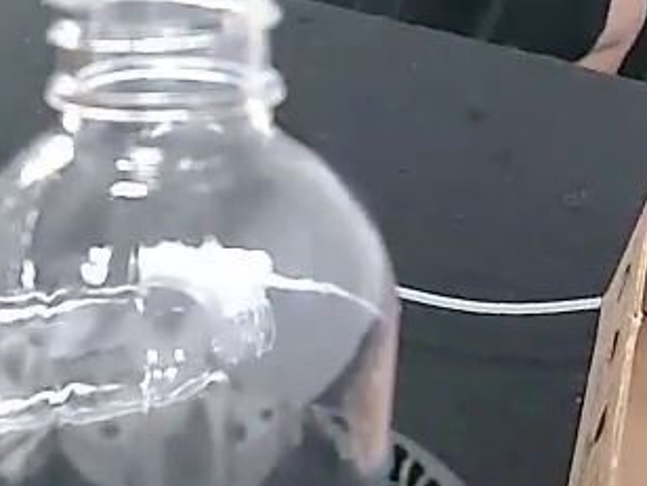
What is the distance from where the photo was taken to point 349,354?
4.82 inches

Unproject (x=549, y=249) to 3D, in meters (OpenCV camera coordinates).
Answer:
(0.072, 0.002, 0.314)

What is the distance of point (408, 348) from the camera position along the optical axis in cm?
27.7

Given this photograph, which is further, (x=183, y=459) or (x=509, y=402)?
(x=509, y=402)

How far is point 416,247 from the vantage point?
0.309 meters

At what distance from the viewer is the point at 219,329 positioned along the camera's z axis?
0.115m

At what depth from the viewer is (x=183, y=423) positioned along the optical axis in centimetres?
11.6

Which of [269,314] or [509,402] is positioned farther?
[509,402]

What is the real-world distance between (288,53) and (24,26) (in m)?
0.109

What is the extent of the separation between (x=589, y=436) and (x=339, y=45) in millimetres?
205

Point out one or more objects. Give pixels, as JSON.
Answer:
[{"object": "clear bottle", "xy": [175, 411]}]

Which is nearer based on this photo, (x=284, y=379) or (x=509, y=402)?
(x=284, y=379)

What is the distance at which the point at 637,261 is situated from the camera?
0.262m

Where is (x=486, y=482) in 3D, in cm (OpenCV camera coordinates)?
(4.1, 6.1, 24.6)

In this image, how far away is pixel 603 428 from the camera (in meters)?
0.226

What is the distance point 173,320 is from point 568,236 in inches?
8.94

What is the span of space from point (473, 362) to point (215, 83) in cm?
17.7

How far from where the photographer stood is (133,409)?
0.376 ft
